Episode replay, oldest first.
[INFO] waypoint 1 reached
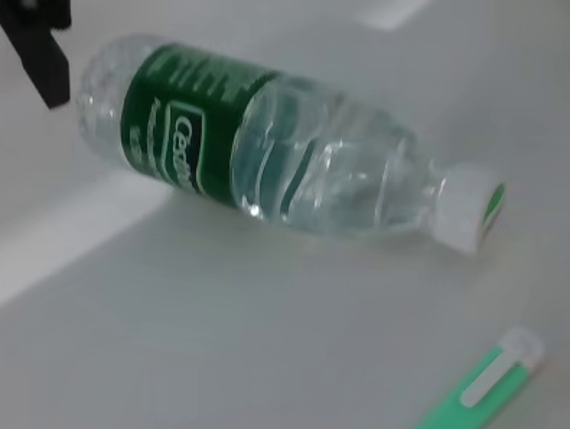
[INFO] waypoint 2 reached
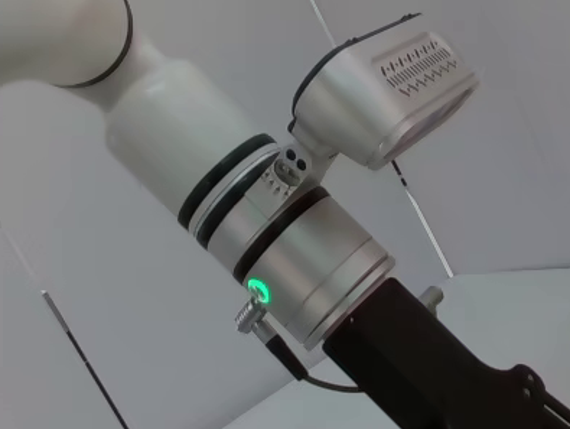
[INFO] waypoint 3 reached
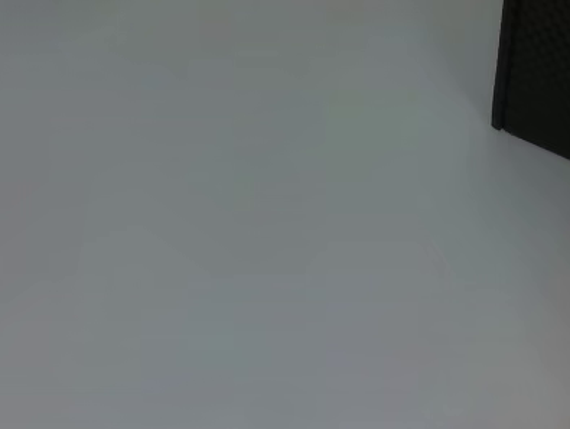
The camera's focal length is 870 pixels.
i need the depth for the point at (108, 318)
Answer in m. 0.234 m
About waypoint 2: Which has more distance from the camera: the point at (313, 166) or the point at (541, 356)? The point at (541, 356)
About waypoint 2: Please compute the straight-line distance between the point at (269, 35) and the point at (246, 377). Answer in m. 0.374 m
